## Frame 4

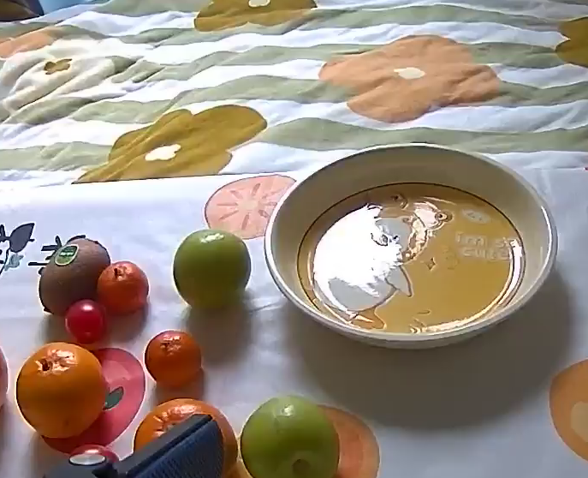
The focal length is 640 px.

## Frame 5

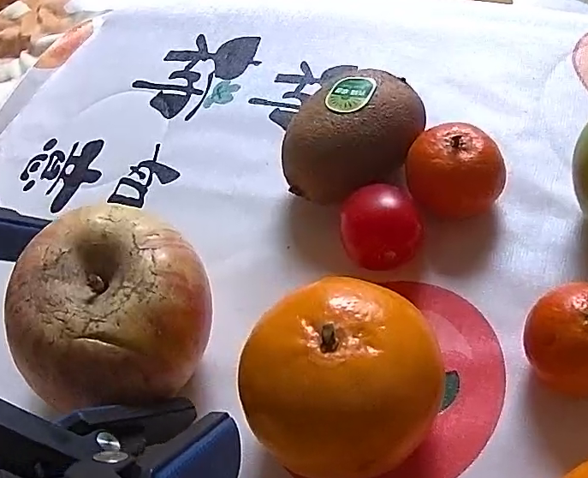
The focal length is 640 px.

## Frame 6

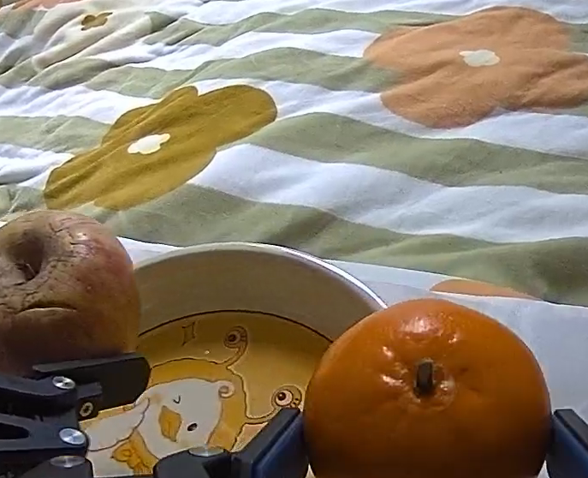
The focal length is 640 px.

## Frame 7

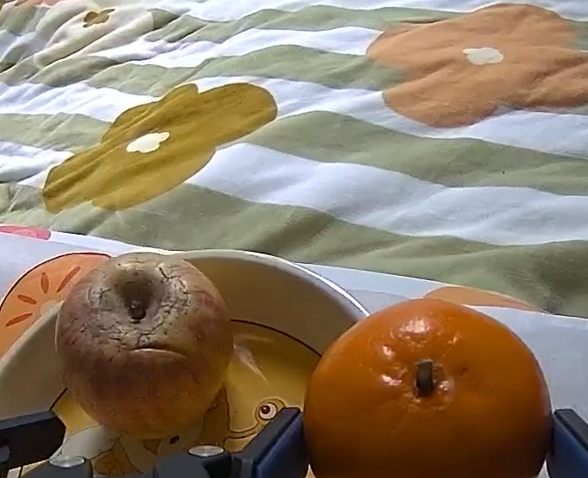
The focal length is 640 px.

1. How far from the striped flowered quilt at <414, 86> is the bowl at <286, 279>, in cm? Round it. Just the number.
49
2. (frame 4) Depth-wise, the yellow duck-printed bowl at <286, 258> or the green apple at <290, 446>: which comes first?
green apple
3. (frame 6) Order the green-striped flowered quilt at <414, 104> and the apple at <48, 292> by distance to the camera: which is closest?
apple
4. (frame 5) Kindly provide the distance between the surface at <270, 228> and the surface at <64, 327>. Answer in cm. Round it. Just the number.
10
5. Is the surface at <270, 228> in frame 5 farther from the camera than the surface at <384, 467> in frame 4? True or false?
False.
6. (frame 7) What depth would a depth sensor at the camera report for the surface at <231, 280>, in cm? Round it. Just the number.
28
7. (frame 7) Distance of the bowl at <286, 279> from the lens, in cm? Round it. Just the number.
26
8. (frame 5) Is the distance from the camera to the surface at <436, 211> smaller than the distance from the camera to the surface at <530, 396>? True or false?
False.
